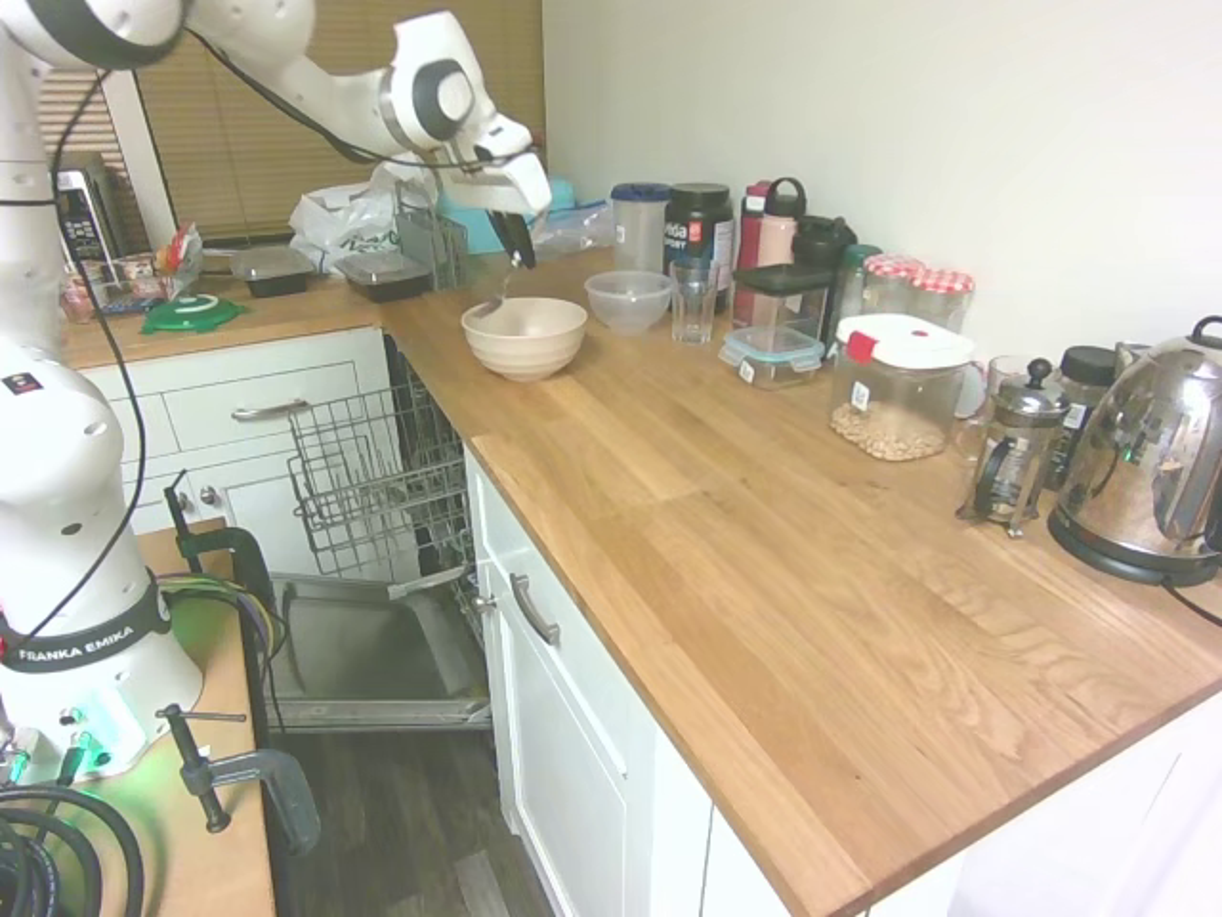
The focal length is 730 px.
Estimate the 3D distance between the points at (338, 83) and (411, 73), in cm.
10.5
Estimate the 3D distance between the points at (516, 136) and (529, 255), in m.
0.194
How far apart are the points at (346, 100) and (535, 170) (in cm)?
24.0
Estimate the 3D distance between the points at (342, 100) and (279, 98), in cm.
8.4
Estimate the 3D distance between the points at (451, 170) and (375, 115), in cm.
19.7
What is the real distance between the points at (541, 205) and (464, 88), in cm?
16.8
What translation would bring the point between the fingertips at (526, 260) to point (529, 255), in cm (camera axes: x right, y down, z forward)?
0.7, -0.6, -1.1
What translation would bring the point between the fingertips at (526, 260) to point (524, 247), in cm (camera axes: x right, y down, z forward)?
0.0, -1.3, -2.7
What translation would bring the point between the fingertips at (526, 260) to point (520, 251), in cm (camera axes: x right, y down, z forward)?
-0.5, -0.6, -2.9
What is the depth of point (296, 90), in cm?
80.9
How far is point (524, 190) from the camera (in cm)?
96.4
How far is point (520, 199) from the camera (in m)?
0.990
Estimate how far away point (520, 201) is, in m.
0.992
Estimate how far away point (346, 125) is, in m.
0.882
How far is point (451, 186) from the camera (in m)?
1.083
